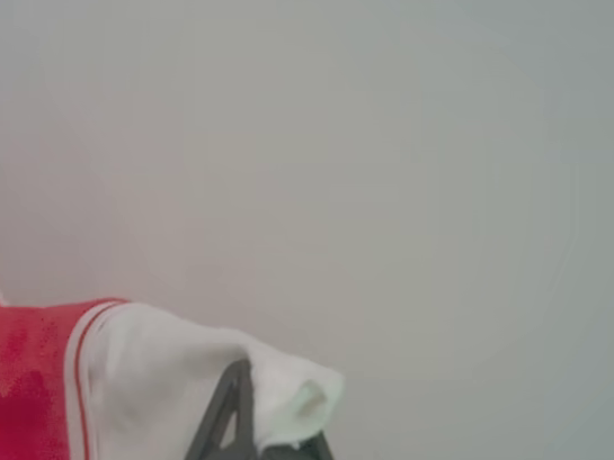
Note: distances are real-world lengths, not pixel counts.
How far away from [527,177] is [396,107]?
2.57 inches

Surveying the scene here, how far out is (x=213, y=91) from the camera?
0.967 ft

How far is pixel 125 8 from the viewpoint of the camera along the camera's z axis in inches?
12.04

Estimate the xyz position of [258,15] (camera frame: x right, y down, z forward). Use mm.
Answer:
(-24, -100, 281)

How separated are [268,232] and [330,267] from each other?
0.038 metres

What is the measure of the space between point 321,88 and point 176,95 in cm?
8.1

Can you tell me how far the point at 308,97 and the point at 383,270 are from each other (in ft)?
0.298

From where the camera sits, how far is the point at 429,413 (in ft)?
0.923

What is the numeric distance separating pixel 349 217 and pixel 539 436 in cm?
14.1

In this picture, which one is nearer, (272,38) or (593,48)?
(593,48)

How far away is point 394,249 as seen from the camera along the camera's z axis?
0.276 metres

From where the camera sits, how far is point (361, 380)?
290 millimetres

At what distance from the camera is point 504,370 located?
26.8cm

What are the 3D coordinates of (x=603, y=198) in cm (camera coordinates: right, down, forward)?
(12.3, -1.2, 24.8)

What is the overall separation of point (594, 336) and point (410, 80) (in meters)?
0.141

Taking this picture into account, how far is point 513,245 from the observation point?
0.260 metres

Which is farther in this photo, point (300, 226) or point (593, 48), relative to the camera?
point (300, 226)

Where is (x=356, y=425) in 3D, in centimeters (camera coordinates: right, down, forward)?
(2.7, 10.6, 29.4)

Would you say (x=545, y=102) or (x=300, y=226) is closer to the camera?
(x=545, y=102)

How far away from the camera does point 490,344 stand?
26.9 cm

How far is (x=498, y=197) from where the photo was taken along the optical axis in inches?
10.24
